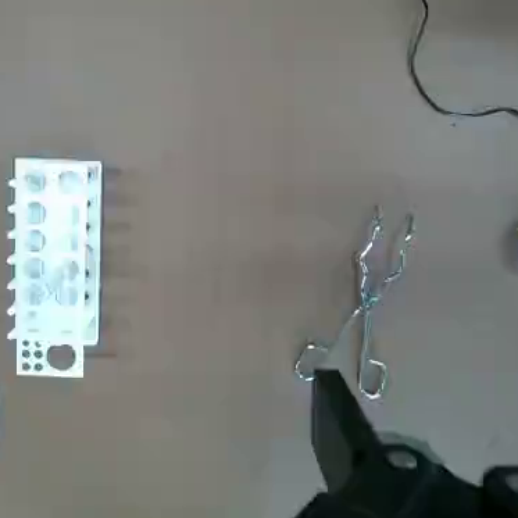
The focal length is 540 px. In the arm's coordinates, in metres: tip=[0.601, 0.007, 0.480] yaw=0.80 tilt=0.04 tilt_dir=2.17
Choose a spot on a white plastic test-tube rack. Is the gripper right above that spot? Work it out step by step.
White plastic test-tube rack: pixel (57, 270)
Going straight down, the gripper lands at: (182, 210)
Offset right in the image ≈ -0.124 m
Offset up in the image ≈ -0.050 m
Image right, in the arm's axes = (cos(yaw), sin(yaw)) = (cos(0.80), sin(0.80)) = (0.697, 0.717)
Image up, in the arm's axes = (-sin(yaw), cos(yaw)) = (-0.717, 0.697)
Move = offset right · image right + offset up · image up = -0.124 · (0.697, 0.717) + (-0.050) · (-0.717, 0.697) = (-0.051, -0.124) m
Goal = tip + move = (0.601, 0.007) + (-0.051, -0.124) = (0.550, -0.117) m
Distance to move = √((-0.051)² + (-0.124)²) = 0.134 m
Lined up (within 0.02 m)? 0.134 ≥ 0.02, so no
